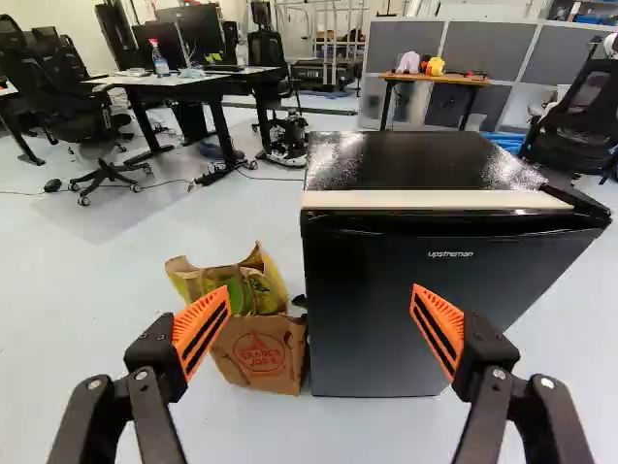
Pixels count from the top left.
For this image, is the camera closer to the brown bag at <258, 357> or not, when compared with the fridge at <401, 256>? No
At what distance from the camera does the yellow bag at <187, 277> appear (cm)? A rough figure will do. Roughly 93 cm
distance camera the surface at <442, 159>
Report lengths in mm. Roughly 463 mm
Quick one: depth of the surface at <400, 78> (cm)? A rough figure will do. Roughly 227 cm
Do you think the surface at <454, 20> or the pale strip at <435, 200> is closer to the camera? The pale strip at <435, 200>
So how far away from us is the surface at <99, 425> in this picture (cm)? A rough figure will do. Roughly 9 cm
